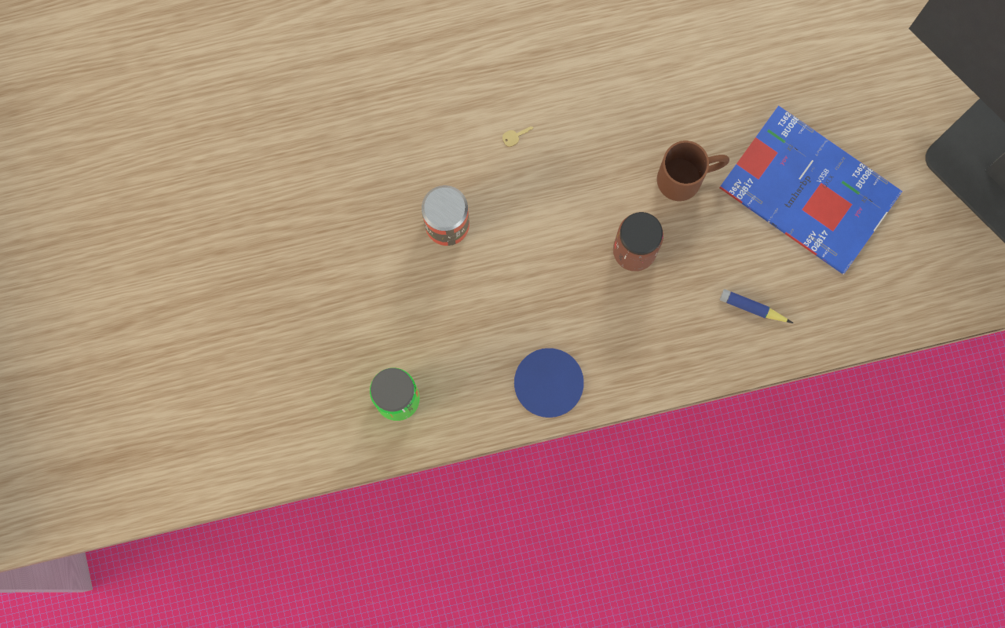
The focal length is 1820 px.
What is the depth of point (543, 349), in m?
2.676
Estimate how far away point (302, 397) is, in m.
2.670
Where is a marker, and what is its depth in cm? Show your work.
Position in the image: (751, 306)
Edges: (722, 294), (792, 322)
Span in pixels = √((792 − 722)² + (322 − 294)²) = 75 px
Real span ≈ 11.2 cm
Distance = focal length × real span ÷ span in pixels = 1820 × 11.2 ÷ 75 = 271.8 cm
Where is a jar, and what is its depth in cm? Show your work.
Position in the image: (637, 241)
Edges: (617, 232), (658, 250)
Span in pixels = √((658 − 617)² + (250 − 232)²) = 45 px
Real span ≈ 6.3 cm
Distance = focal length × real span ÷ span in pixels = 1820 × 6.3 ÷ 45 = 254.8 cm
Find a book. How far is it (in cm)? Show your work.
Position in the image: (810, 190)
Edges: (749, 146), (872, 232)
Span in pixels = √((872 − 749)² + (232 − 146)²) = 150 px
Real span ≈ 22.1 cm
Distance = focal length × real span ÷ span in pixels = 1820 × 22.1 ÷ 150 = 268.1 cm
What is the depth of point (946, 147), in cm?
271.5
